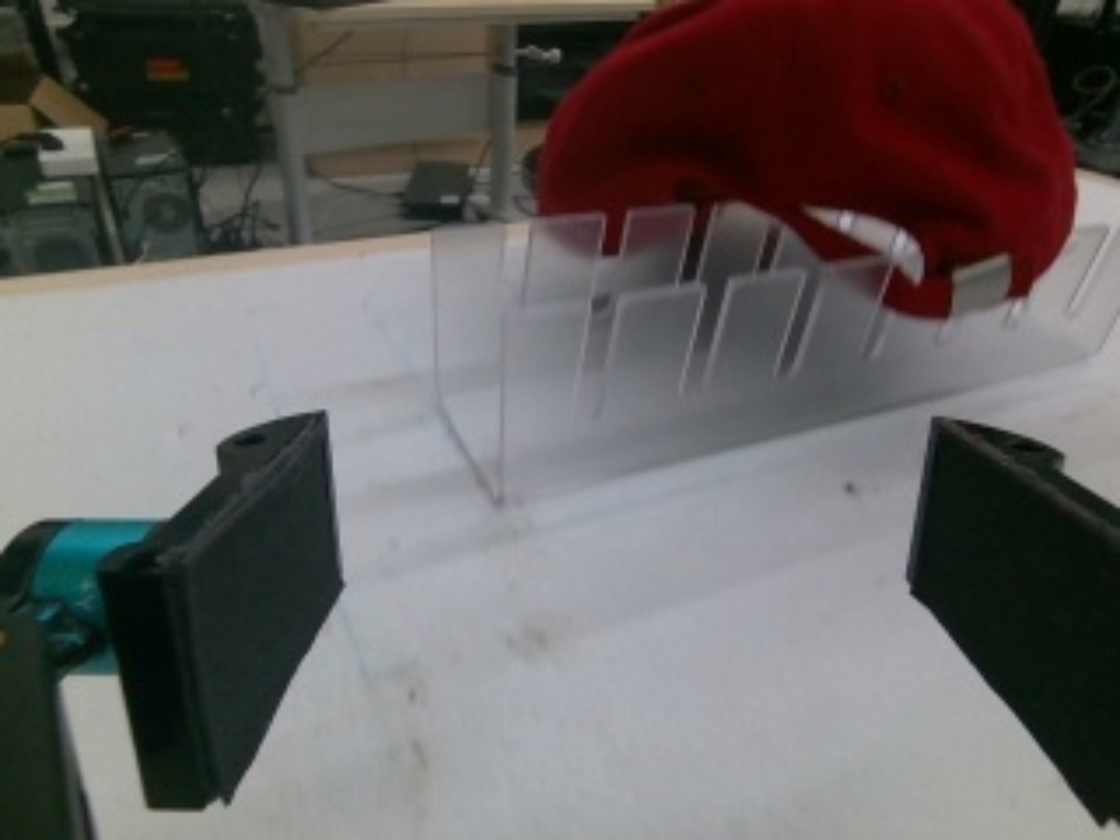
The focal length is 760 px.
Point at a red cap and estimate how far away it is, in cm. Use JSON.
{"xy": [866, 106], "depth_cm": 24.2}
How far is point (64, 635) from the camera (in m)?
0.07
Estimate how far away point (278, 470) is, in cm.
8.4
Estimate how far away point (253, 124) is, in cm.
257.6
